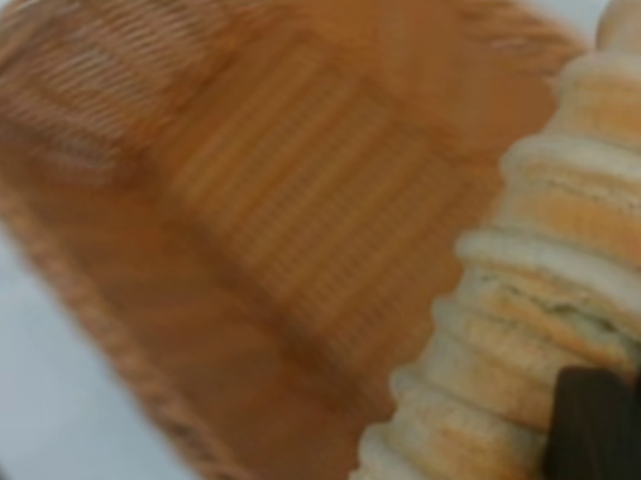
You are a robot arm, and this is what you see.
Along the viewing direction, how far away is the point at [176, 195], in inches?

15.5 inches.

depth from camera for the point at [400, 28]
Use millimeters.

339 millimeters.

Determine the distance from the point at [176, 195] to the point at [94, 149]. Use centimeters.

4.6 centimeters.

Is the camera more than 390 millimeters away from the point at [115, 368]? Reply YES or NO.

NO.

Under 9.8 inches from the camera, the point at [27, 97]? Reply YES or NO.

NO.

